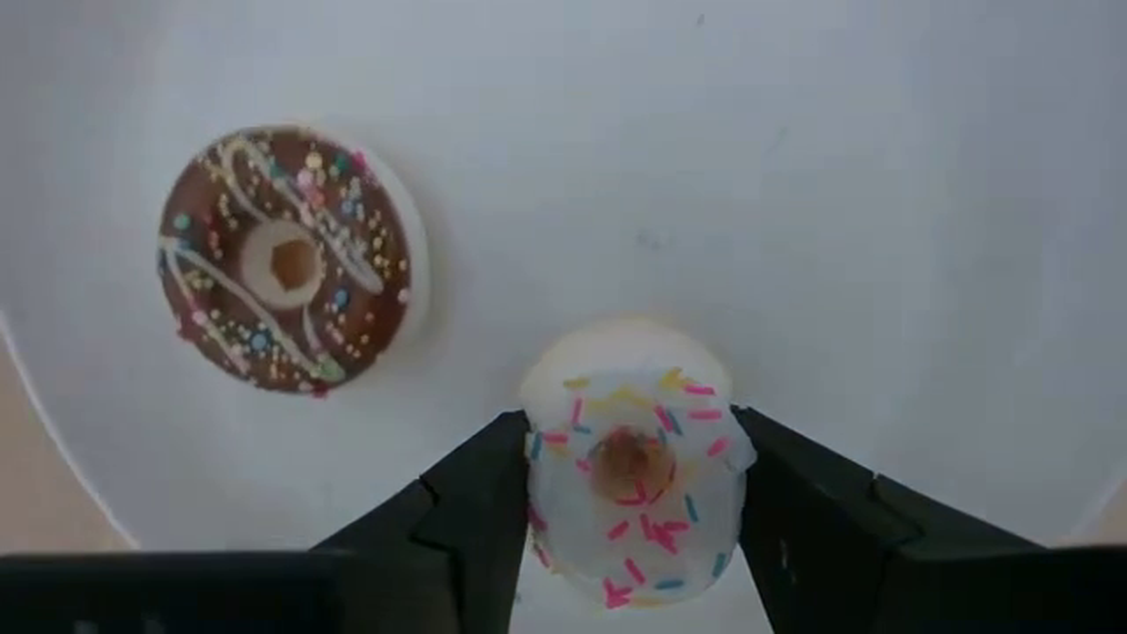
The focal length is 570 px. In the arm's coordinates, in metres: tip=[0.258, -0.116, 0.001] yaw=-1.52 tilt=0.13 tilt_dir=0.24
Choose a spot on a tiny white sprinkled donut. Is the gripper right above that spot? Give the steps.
Tiny white sprinkled donut: at (629, 462)
Spot straight below the gripper: (620, 421)
Offset right in the image ≈ 0.000 m
Offset up in the image ≈ 0.001 m
Image right, in the arm's axes = (cos(yaw), sin(yaw)) = (cos(-1.52), sin(-1.52)) = (0.051, -0.999)
Image up, in the arm's axes = (-sin(yaw), cos(yaw)) = (0.999, 0.051)
Move = offset right × image right + offset up × image up = 0.000 × (0.051, -0.999) + 0.001 × (0.999, 0.051) = (0.001, 0.000) m
New position = tip + move = (0.258, -0.116) + (0.001, 0.000) = (0.259, -0.116) m
Length of the move = √(0.001² + 0.000²) = 0.001 m
Lined up (within 0.02 m)? 0.001 < 0.02, so yes
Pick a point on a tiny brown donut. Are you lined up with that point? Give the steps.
Tiny brown donut: at (291, 258)
Spot straight below the gripper: (620, 421)
Offset right in the image ≈ -0.058 m
Offset up in the image ≈ 0.032 m
Image right, in the arm's axes = (cos(yaw), sin(yaw)) = (cos(-1.52), sin(-1.52)) = (0.051, -0.999)
Image up, in the arm's axes = (-sin(yaw), cos(yaw)) = (0.999, 0.051)
Move = offset right × image right + offset up × image up = -0.058 × (0.051, -0.999) + 0.032 × (0.999, 0.051) = (0.029, 0.060) m
New position = tip + move = (0.258, -0.116) + (0.029, 0.060) = (0.287, -0.056) m
Length of the move = √(0.029² + 0.060²) = 0.067 m
Lined up (within 0.02 m)? 0.067 ≥ 0.02, so no
